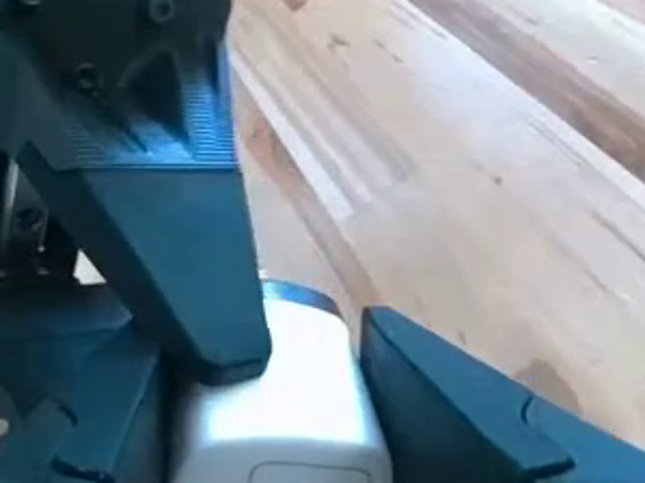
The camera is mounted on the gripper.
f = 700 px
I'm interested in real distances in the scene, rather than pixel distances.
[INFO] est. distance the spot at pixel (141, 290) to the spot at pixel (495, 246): 175 millimeters
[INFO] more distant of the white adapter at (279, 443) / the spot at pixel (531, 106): the spot at pixel (531, 106)
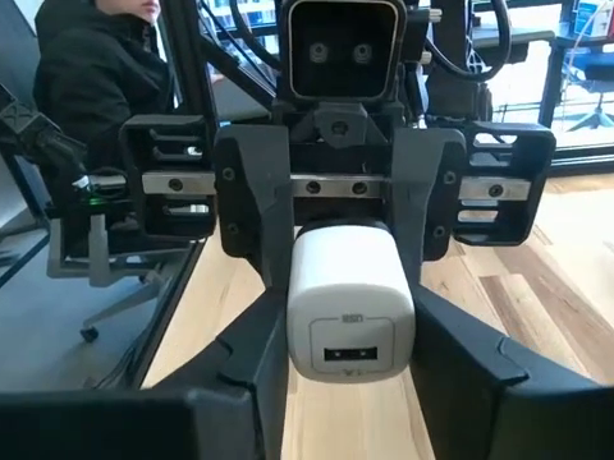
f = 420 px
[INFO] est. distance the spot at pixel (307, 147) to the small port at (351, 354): 107 millimeters
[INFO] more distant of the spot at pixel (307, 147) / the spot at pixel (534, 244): the spot at pixel (534, 244)
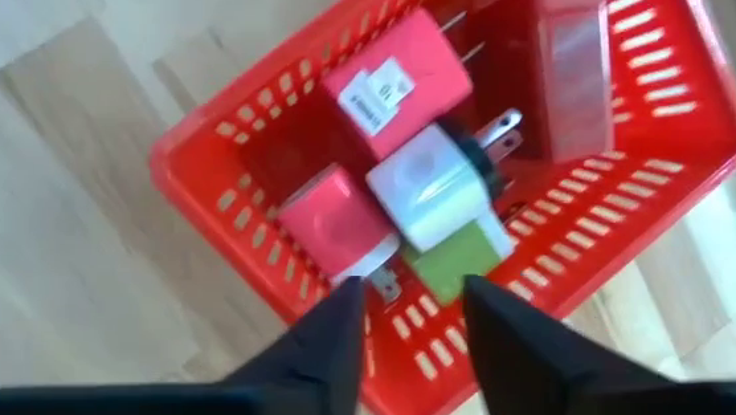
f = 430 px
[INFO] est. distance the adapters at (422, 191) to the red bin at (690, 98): 100 millimeters
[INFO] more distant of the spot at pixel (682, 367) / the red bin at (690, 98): the spot at pixel (682, 367)
